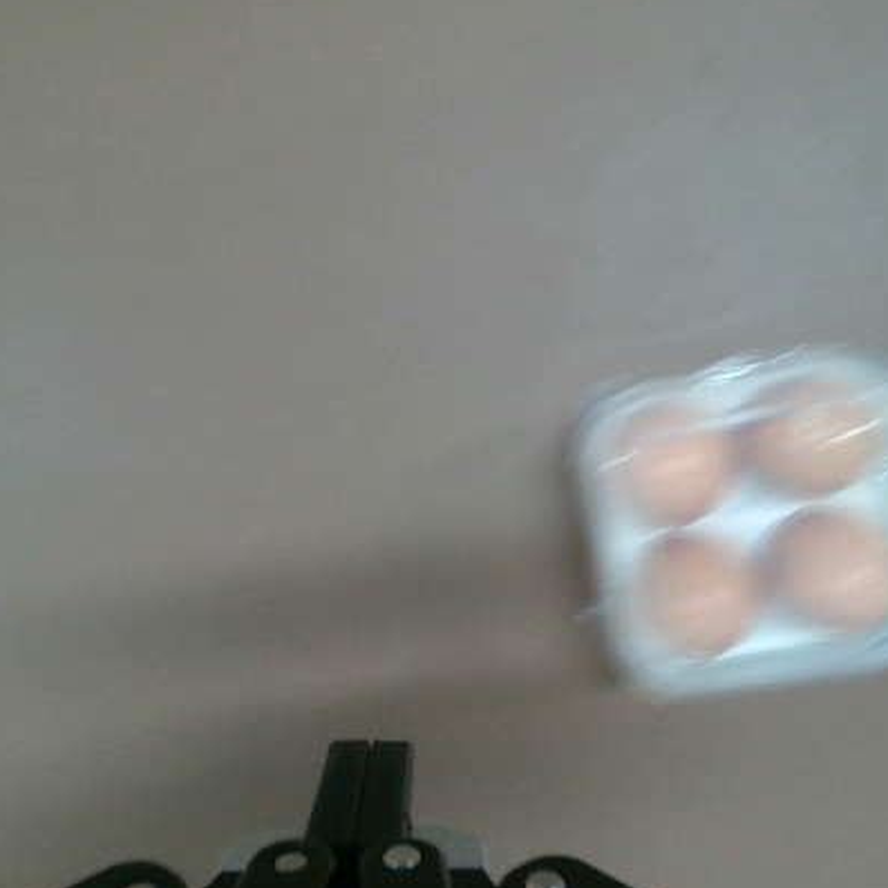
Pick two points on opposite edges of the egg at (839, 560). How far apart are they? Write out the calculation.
Real span ≈ 3.6 cm
Endpoints: (827, 625), (849, 515)
Span in pixels = √((849 - 827)² + (625 - 515)²) = 112 px
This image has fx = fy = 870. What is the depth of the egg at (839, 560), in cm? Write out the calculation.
Distance = focal length · real span / span in pixels = 870 · 3.6 / 112 = 28.0 cm
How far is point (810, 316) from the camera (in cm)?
31.1
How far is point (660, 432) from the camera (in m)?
0.281
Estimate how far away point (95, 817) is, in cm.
36.0
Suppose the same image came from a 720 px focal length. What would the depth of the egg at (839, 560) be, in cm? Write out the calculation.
Distance = focal length · real span / span in pixels = 720 · 3.6 / 112 = 23.1 cm
